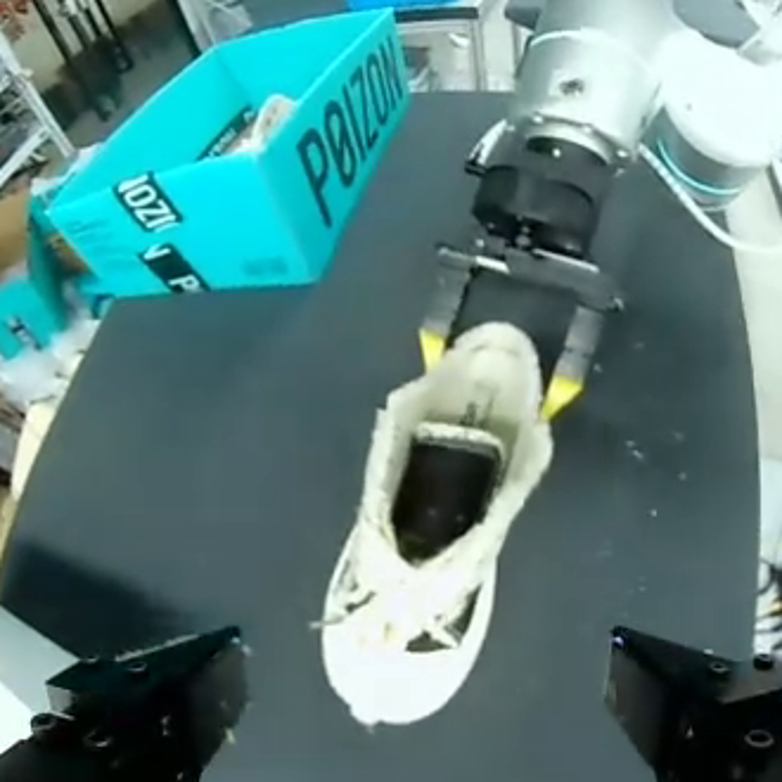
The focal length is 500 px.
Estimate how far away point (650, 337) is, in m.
0.370
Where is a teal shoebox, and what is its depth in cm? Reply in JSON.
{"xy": [164, 212], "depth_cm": 36.3}
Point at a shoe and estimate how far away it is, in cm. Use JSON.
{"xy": [460, 451], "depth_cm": 27.2}
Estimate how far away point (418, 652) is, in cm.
25.6
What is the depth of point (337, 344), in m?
0.413
